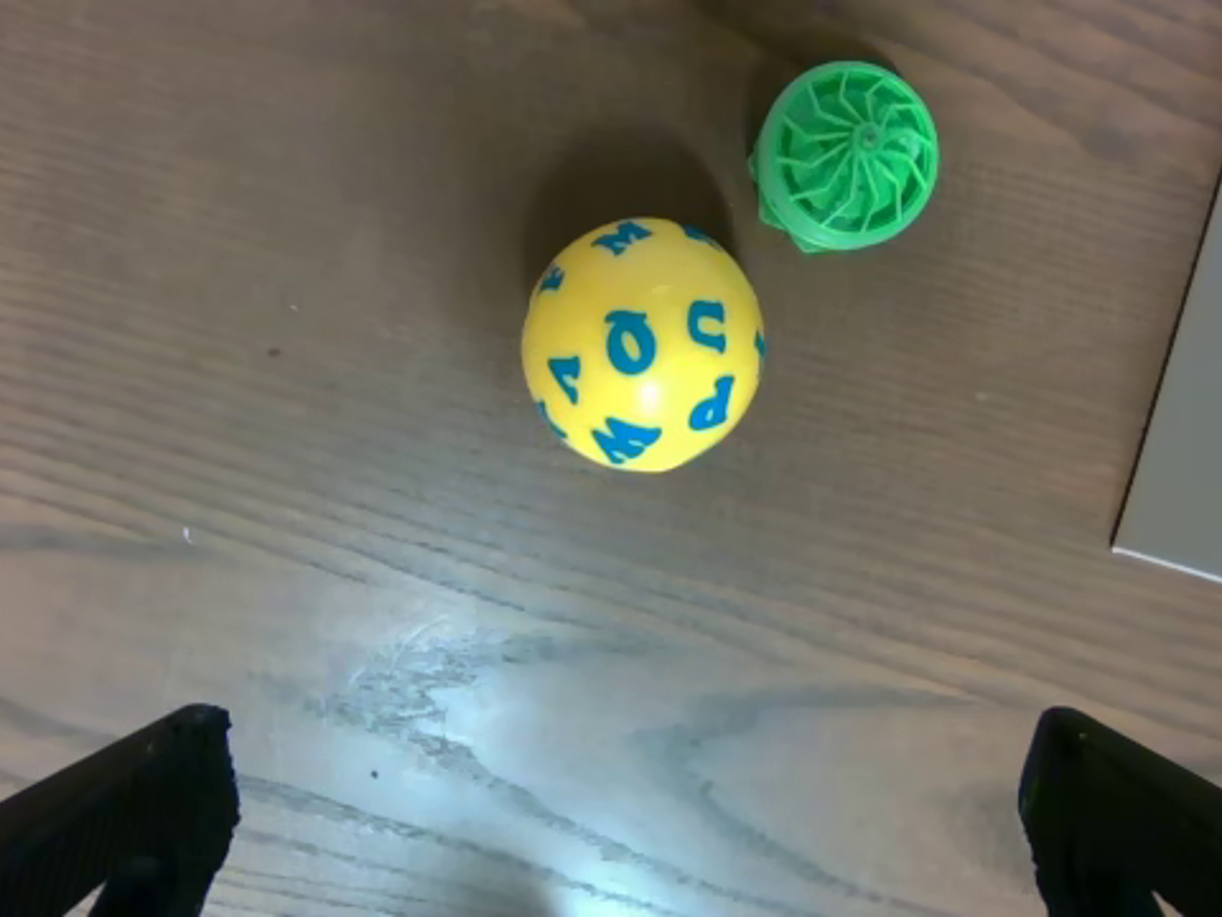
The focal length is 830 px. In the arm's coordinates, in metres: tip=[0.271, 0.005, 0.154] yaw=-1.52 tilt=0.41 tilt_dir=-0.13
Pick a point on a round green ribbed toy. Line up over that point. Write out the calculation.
Round green ribbed toy: pixel (846, 154)
Where the gripper would land: (572, 538)
Gap right in the picture ≈ 0.074 m
Gap up in the picture ≈ 0.112 m
Picture right, in the arm's axes = (cos(yaw), sin(yaw)) = (cos(-1.52), sin(-1.52)) = (0.051, -0.999)
Picture up, in the arm's axes = (-sin(yaw), cos(yaw)) = (0.999, 0.051)
Move = gap right × picture right + gap up × picture up = 0.074 × (0.051, -0.999) + 0.112 × (0.999, 0.051) = (0.116, -0.068) m
New position = tip + move = (0.271, 0.005) + (0.116, -0.068) = (0.387, -0.063) m
Distance to move = √(0.116² + (-0.068)²) = 0.134 m
Already lined up (within 0.02 m)? 0.134 ≥ 0.02, so no
